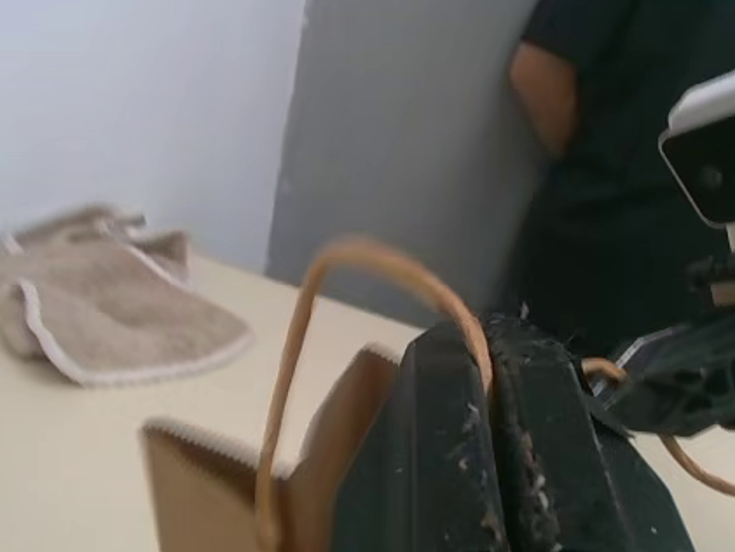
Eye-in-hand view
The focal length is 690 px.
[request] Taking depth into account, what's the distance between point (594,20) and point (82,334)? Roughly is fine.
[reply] 27 in
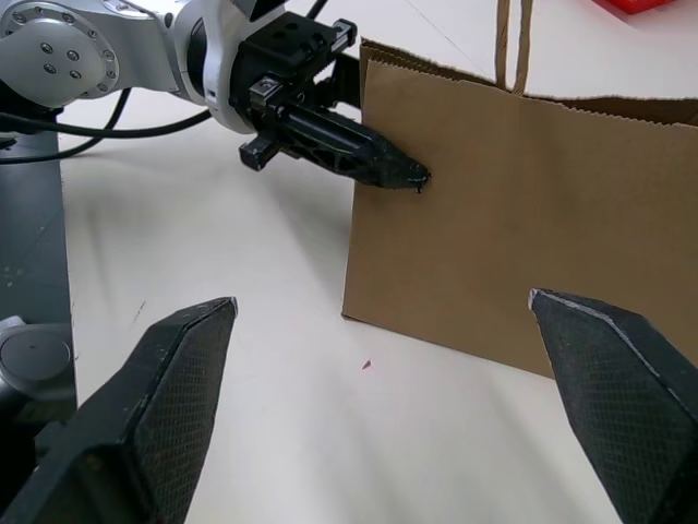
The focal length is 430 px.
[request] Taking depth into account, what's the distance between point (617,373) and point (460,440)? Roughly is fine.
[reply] 7 in
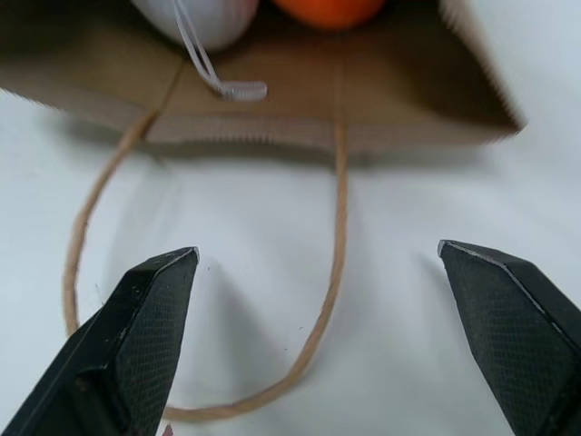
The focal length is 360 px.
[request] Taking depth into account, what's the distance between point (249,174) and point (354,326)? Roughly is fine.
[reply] 3 in
